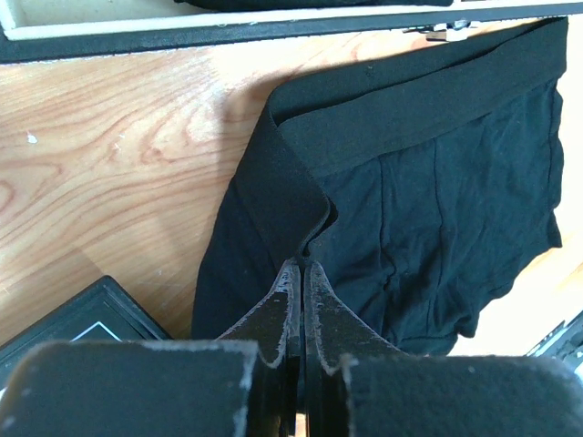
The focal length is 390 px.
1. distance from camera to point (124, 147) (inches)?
Approximately 6.6 inches.
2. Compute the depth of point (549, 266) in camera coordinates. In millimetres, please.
It's roughly 381 millimetres from the lens.
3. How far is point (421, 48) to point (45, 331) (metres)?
Looks like 0.231 metres.
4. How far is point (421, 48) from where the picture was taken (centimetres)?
It's 22.1 centimetres away.
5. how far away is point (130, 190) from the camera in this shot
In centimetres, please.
Estimated at 17.5 centimetres.
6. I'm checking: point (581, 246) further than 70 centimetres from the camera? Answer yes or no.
No.
